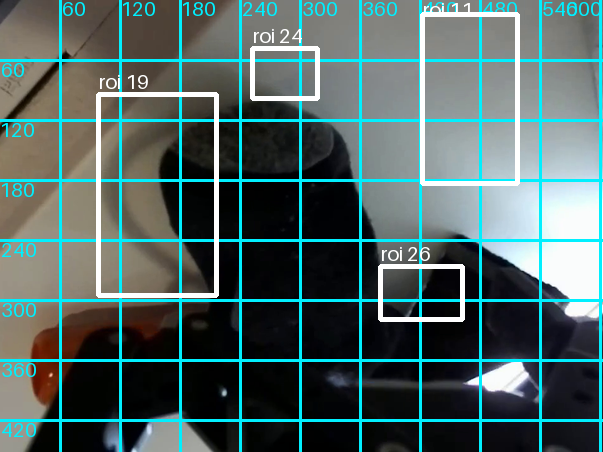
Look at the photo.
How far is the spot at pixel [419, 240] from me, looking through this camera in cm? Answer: 28.9 centimeters.
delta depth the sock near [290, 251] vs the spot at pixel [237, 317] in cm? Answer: 5.2 centimeters.
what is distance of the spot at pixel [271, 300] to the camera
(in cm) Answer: 19.4 centimeters.
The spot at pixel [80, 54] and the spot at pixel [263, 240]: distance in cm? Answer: 20.6 centimeters.
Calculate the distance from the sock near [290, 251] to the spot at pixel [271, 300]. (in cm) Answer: 2.4 centimeters.
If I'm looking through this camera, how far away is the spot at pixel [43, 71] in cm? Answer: 29.0 centimeters.
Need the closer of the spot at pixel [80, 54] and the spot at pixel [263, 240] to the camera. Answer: The spot at pixel [263, 240].
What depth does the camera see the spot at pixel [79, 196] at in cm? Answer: 16.8 centimeters.
